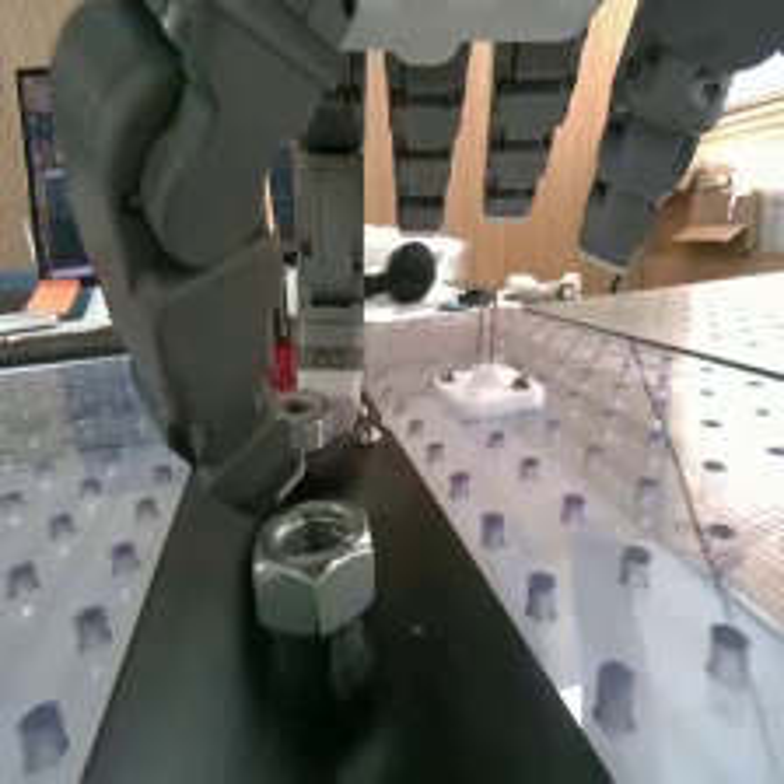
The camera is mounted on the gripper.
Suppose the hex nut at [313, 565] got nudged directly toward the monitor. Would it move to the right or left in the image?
Left
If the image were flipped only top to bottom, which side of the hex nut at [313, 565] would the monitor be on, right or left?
Left
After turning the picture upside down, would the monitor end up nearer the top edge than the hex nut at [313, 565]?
No
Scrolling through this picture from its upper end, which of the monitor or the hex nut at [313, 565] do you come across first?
The monitor
